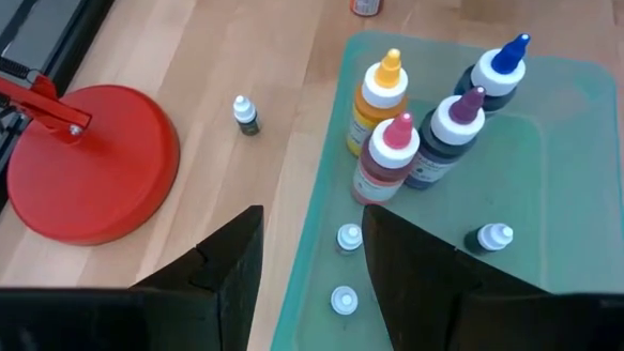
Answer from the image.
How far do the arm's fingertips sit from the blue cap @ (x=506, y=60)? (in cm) 17.7 cm
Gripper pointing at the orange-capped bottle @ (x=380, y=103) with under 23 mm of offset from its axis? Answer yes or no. No
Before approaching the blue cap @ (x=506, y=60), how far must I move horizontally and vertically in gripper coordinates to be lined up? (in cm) Right by 12.4 cm / up by 4.2 cm
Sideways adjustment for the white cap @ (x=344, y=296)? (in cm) Right by 2.8 cm
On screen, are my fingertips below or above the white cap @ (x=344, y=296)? Above
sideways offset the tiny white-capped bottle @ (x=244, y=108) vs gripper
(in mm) Left by 44 mm
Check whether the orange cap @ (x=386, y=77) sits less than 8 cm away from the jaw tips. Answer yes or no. No
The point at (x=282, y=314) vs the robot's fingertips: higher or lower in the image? Lower
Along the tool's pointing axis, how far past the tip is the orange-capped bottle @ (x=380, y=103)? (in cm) 12.3 cm
